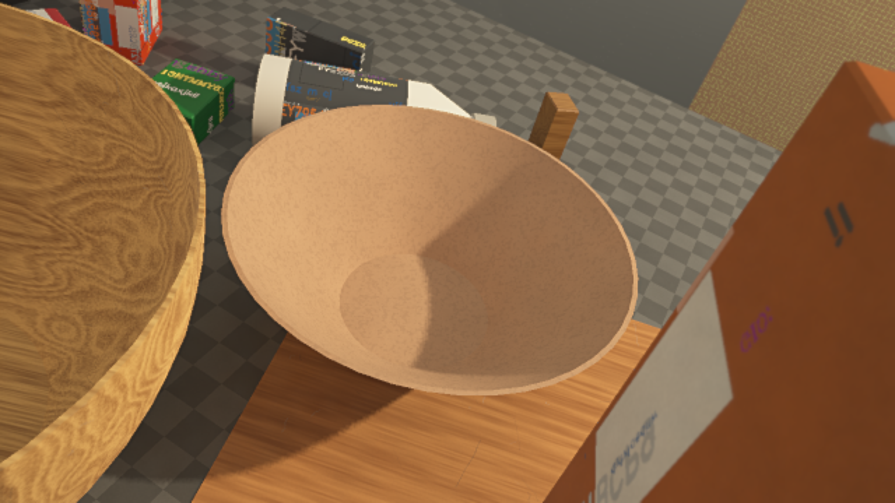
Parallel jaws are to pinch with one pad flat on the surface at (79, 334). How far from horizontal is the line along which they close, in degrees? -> 50
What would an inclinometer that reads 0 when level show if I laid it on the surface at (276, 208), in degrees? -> 49
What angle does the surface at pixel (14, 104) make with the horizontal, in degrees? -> 74
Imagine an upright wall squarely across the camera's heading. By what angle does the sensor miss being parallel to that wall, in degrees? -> 42
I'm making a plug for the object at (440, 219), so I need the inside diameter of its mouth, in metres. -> 0.174
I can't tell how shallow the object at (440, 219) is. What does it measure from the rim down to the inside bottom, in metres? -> 0.057
